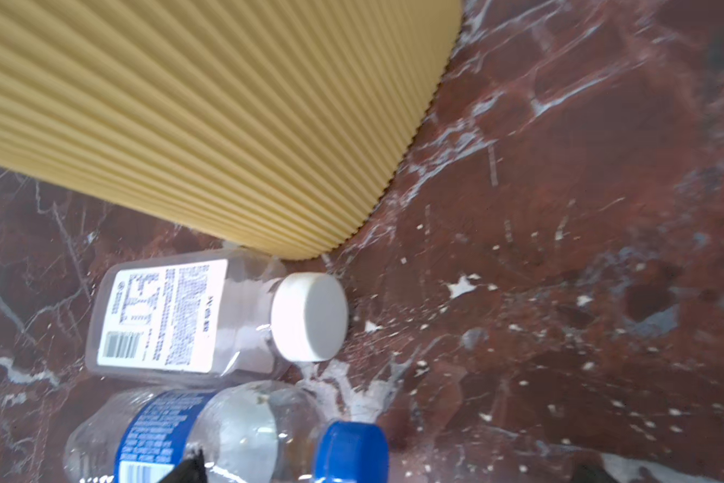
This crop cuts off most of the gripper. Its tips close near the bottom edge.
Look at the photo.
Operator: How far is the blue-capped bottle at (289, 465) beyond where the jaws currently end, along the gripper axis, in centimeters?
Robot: The blue-capped bottle at (289, 465): 3 cm.
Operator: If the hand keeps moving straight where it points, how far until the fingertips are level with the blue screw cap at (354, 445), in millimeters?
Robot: 33 mm along the approach axis.
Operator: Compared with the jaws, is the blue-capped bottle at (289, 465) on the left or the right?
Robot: Going by the photo, left.
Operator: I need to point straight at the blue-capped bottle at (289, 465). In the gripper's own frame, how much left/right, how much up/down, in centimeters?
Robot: Move 4 cm to the left and 4 cm down.
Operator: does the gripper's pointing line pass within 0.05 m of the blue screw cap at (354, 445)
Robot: yes
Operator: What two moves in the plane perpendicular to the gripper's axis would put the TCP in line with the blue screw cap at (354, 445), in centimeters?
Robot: To center the blue screw cap at (354, 445) on the tool axis, the gripper moves 1 cm to the left and 3 cm down.
